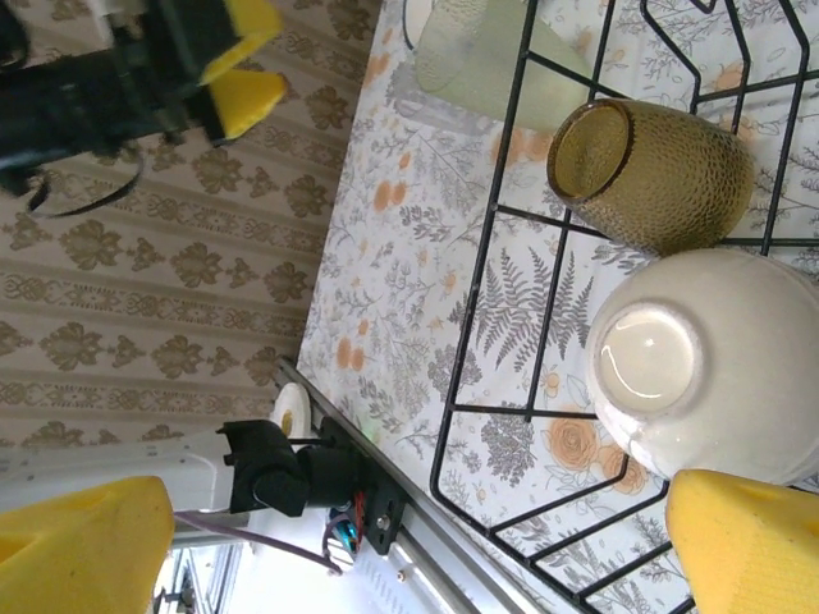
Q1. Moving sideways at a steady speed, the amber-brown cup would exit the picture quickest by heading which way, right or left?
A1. right

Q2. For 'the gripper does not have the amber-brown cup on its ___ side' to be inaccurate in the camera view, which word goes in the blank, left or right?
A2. right

